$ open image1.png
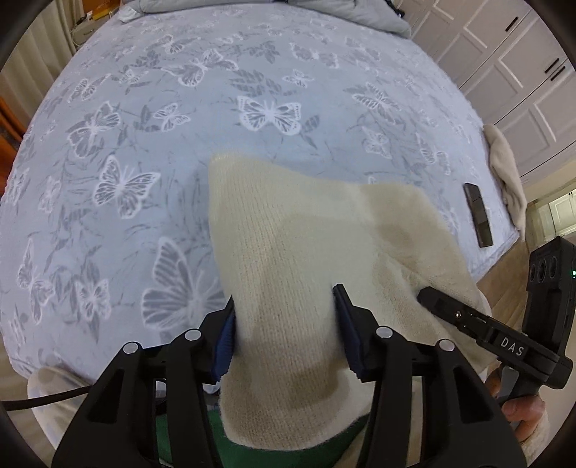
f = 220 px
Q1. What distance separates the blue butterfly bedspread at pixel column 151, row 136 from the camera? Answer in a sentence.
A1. In camera coordinates, the blue butterfly bedspread at pixel column 151, row 136 has a depth of 28.1 centimeters.

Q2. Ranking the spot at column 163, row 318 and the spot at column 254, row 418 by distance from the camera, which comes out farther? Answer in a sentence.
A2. Between the spot at column 163, row 318 and the spot at column 254, row 418, the object deeper in the scene is the spot at column 163, row 318.

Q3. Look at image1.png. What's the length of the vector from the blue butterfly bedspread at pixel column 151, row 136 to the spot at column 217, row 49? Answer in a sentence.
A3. Between the blue butterfly bedspread at pixel column 151, row 136 and the spot at column 217, row 49, the distance is 31.5 centimeters.

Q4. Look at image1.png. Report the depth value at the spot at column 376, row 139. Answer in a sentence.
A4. The distance from the camera to the spot at column 376, row 139 comes out to 37.4 centimeters.

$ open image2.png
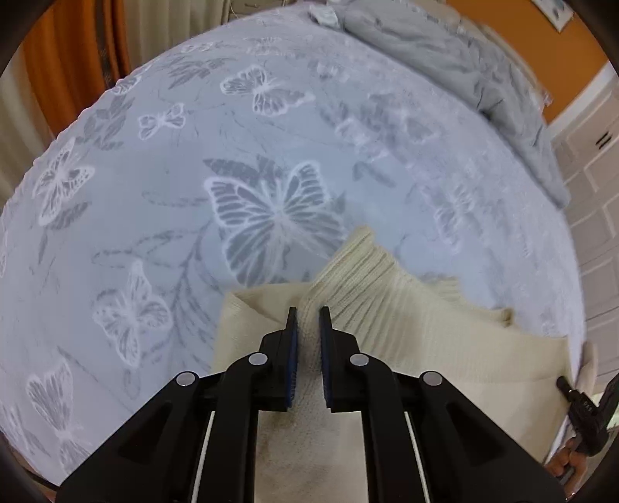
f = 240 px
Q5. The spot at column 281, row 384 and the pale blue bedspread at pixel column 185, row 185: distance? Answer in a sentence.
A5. Going straight from the spot at column 281, row 384 to the pale blue bedspread at pixel column 185, row 185 covers 18.8 centimeters.

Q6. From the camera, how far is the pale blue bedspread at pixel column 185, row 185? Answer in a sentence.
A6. The picture puts the pale blue bedspread at pixel column 185, row 185 at a depth of 18.8 centimeters.

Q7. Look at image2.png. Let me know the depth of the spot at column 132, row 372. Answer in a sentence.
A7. The estimated depth of the spot at column 132, row 372 from the camera is 12.2 centimeters.

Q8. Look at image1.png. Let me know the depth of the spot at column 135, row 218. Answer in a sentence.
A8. Judging by eye, the spot at column 135, row 218 is 24.6 centimeters from the camera.

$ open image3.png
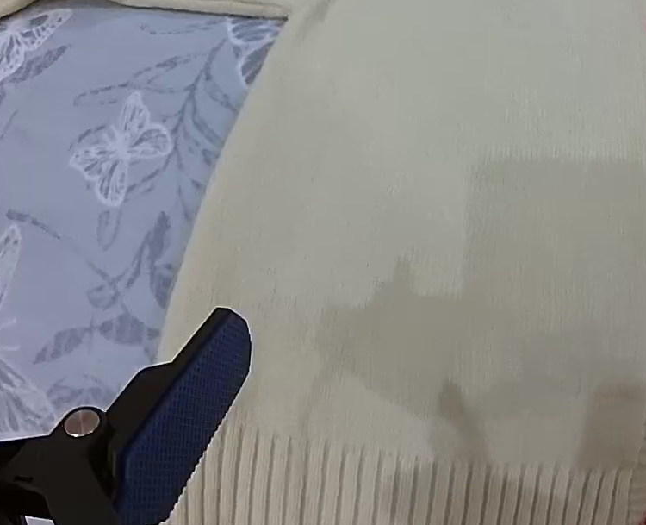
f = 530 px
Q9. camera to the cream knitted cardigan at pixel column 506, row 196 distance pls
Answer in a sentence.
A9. The cream knitted cardigan at pixel column 506, row 196 appears at a camera distance of 27.4 centimeters.

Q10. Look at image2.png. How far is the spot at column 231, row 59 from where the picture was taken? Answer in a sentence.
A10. Seen from the camera, the spot at column 231, row 59 lies at a depth of 28.9 centimeters.

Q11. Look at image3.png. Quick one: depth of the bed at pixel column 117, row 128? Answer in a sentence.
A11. The picture puts the bed at pixel column 117, row 128 at a depth of 31.5 centimeters.

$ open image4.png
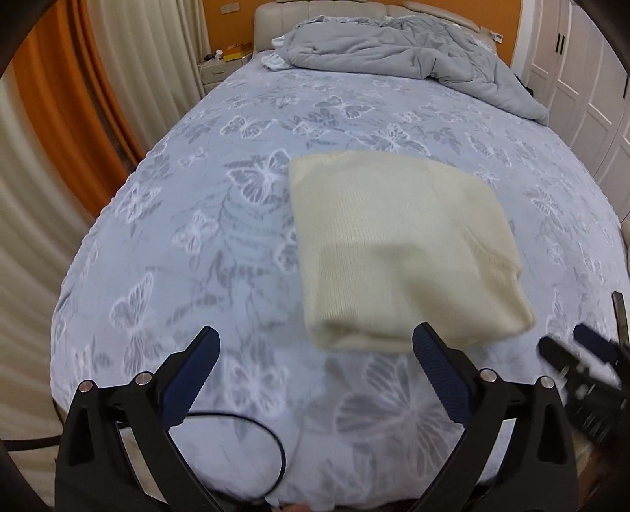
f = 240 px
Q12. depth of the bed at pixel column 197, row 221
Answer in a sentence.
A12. In this image, the depth of the bed at pixel column 197, row 221 is roughly 32.4 centimeters.

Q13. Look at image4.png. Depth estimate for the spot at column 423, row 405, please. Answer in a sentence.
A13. Along the camera's viewing axis, the spot at column 423, row 405 is 19.0 centimeters out.

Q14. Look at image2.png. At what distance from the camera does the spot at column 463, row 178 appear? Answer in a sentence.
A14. The distance from the camera to the spot at column 463, row 178 comes out to 34.1 centimeters.

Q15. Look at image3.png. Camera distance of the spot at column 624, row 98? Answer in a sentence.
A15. The spot at column 624, row 98 is at a depth of 29.0 centimeters.

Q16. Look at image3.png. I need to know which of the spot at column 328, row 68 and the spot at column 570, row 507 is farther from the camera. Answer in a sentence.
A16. Of the pair the spot at column 328, row 68 and the spot at column 570, row 507, the one farther out is the spot at column 328, row 68.

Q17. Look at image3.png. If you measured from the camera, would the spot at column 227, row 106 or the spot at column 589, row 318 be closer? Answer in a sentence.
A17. The spot at column 227, row 106 and the spot at column 589, row 318 differ in depth, and the closer of them is the spot at column 589, row 318.

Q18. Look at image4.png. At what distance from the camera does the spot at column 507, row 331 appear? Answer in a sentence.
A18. The spot at column 507, row 331 has a depth from the camera of 16.7 centimeters.

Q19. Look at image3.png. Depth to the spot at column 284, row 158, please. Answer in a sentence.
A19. The range from the camera to the spot at column 284, row 158 is 29.6 centimeters.

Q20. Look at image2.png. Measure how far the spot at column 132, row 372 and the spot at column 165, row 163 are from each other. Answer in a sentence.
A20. In the real scene, the spot at column 132, row 372 and the spot at column 165, row 163 are separated by 18.5 centimeters, point to point.

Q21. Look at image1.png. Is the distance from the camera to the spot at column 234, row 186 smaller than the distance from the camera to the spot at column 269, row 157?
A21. Yes.

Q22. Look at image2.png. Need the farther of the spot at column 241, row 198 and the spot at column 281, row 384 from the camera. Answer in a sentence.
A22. Of the spot at column 241, row 198 and the spot at column 281, row 384, the camera is farther from the spot at column 241, row 198.

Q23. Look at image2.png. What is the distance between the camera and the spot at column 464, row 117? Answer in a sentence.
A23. The depth of the spot at column 464, row 117 is 51.9 centimeters.

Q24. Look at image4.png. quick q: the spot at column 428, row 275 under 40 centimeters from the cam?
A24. Yes.

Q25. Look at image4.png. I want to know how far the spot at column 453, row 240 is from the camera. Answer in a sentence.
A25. Looking through the camera, the spot at column 453, row 240 is about 21.1 centimeters away.

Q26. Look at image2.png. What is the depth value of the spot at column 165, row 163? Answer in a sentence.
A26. The spot at column 165, row 163 has a depth from the camera of 18.9 centimeters.

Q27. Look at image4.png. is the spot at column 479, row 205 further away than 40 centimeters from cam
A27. No.

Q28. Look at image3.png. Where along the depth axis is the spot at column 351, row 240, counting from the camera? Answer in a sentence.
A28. The camera sees the spot at column 351, row 240 at a depth of 27.4 centimeters.

